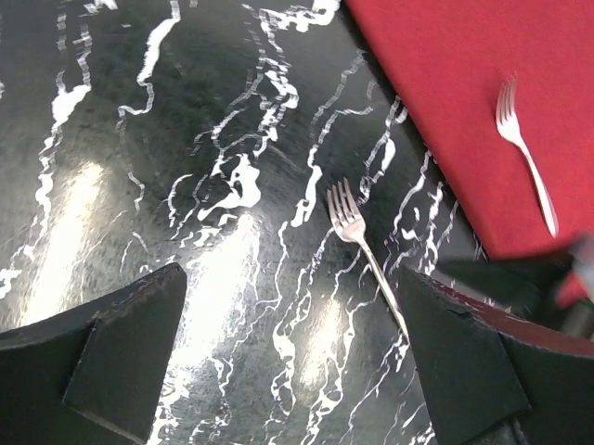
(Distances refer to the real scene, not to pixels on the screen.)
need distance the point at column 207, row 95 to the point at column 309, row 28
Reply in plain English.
Approximately 95 mm.

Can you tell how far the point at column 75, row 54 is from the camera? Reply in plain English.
It's roughly 224 mm from the lens.

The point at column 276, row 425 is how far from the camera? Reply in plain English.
Estimated at 321 mm.

